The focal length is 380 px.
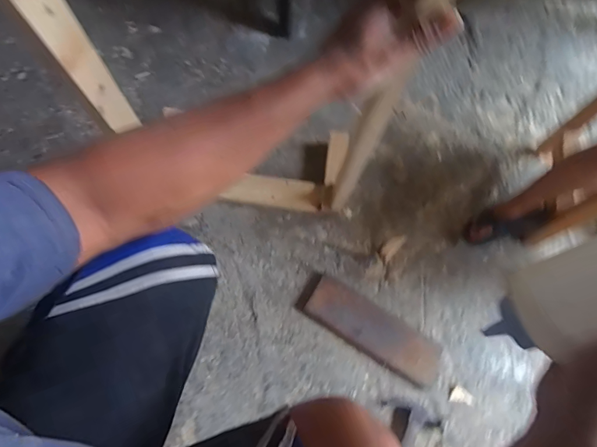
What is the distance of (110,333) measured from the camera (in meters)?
0.371

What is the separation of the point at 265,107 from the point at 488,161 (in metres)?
0.739

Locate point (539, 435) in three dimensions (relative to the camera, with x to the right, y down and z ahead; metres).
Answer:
(0.156, 0.138, 0.249)

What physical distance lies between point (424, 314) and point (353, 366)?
0.177 metres

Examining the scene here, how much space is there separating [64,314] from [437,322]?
2.115ft

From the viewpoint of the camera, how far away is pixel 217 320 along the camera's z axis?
0.728 metres

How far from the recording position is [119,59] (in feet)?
3.087

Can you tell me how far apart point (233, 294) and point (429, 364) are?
15.61 inches

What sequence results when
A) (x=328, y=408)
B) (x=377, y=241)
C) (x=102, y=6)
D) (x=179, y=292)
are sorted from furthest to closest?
1. (x=102, y=6)
2. (x=377, y=241)
3. (x=179, y=292)
4. (x=328, y=408)

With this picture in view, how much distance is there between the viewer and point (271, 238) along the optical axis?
79.1cm

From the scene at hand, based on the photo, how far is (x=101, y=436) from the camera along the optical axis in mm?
361

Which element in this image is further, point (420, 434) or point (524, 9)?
point (524, 9)

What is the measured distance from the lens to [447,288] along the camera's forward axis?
2.534 ft

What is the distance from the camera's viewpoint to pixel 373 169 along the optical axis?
0.880m

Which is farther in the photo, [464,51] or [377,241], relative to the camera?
[464,51]

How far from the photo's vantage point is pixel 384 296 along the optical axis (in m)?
0.765

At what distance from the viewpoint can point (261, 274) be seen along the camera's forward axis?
762 millimetres

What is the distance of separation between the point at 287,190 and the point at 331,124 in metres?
0.200

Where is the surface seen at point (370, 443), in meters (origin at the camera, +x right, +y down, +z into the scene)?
(0.064, 0.194, 0.332)

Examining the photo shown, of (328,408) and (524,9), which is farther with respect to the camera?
(524,9)

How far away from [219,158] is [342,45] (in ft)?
0.471

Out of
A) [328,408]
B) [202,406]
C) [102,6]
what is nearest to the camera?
[328,408]

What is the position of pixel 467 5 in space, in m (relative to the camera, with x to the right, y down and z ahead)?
(0.436, -0.562, 1.023)
